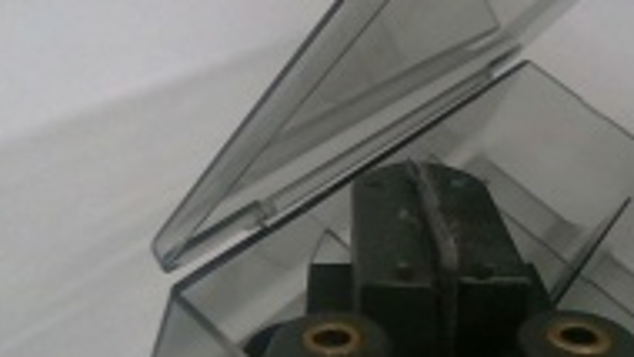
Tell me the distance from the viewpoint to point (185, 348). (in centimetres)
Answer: That's 14.1 cm.
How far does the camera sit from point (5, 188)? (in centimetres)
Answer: It's 20.0 cm away.
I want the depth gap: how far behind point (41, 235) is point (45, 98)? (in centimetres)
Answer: Roughly 3.8 cm.
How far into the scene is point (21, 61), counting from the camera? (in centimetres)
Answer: I'd estimate 23.9 cm.
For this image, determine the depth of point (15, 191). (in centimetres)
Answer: It's about 20.0 cm away.
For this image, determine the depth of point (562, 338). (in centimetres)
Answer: Around 7.5 cm.
